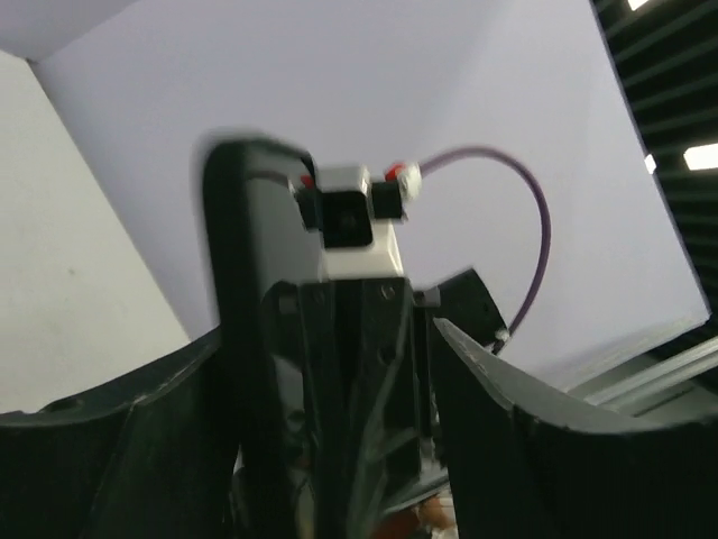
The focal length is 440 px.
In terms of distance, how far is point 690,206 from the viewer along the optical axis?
2.62 metres

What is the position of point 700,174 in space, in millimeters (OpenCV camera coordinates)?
(1919, -557, 2430)

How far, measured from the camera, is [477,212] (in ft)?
2.75

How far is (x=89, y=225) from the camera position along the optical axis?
692mm

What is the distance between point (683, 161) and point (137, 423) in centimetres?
318.3

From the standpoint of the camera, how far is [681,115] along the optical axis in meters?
2.34

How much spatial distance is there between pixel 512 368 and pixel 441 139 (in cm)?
77.3

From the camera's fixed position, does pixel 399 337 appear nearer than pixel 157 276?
Yes

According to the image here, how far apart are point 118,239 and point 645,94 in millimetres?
2874

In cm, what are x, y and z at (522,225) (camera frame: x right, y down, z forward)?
(31.7, -9.5, 84.3)

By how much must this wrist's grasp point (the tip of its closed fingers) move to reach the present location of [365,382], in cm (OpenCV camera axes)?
(0.9, 2.9, 4.1)

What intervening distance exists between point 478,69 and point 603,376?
2.158ft

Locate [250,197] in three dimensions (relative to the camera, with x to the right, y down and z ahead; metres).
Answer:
(-0.021, -0.015, 0.087)

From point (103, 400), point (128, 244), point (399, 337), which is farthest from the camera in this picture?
point (128, 244)

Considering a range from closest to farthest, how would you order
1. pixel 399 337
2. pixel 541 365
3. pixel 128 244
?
pixel 399 337
pixel 128 244
pixel 541 365

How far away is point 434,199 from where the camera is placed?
2.727 ft

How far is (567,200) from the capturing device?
0.83 meters

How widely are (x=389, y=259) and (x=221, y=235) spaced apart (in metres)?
0.16

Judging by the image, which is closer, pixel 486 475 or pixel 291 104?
pixel 486 475

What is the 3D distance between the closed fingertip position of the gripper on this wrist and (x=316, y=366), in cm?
5.3

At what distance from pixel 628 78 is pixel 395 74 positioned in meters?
2.44

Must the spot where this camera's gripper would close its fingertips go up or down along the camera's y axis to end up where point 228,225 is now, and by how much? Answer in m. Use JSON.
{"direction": "up", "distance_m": 0.027}

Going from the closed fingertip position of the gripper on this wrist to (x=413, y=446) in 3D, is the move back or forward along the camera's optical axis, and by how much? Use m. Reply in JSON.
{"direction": "forward", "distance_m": 0.060}

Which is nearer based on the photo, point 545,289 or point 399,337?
point 399,337

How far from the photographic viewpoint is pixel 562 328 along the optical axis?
880 millimetres

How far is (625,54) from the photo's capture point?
246.8cm

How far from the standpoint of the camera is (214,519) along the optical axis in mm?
111
